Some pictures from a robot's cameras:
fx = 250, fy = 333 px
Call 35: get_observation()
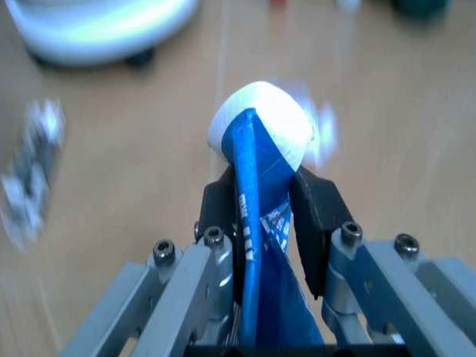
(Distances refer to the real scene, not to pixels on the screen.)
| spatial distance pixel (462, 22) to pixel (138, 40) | 26.7 inches |
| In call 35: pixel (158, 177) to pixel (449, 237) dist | 14.8 inches |
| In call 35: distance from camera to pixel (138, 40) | 19.4 inches |
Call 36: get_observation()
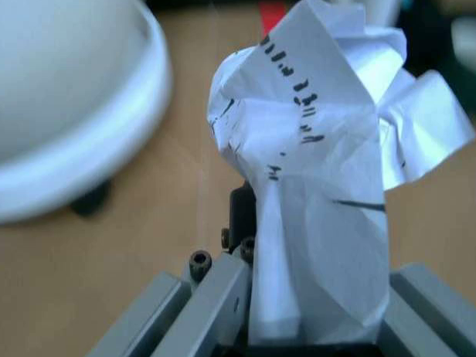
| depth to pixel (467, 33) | 16.1 inches |
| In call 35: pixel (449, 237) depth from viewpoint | 11.6 inches |
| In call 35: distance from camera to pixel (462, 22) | 20.7 inches |
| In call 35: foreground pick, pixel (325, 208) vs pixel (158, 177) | pixel (325, 208) |
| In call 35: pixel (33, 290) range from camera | 11.2 inches |
